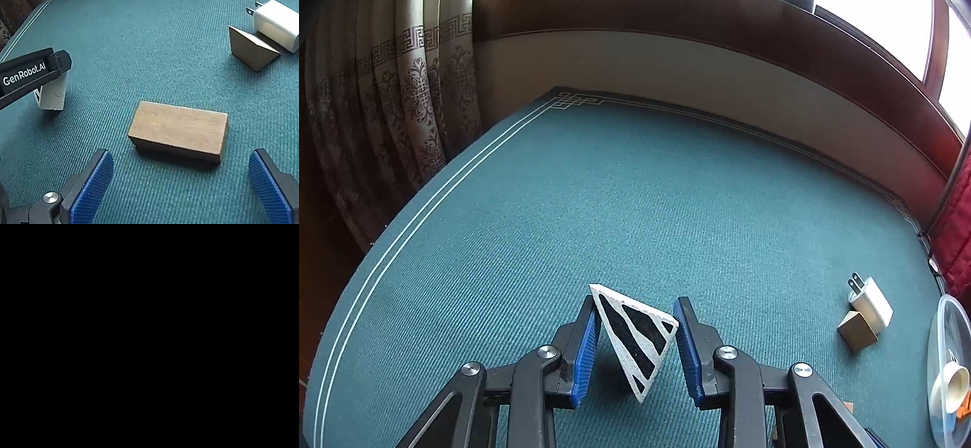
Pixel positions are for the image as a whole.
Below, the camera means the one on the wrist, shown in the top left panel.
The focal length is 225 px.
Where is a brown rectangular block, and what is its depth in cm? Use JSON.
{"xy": [179, 129], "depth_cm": 13.1}
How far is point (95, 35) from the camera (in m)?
0.244
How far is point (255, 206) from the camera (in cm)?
10.6
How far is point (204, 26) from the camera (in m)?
0.207
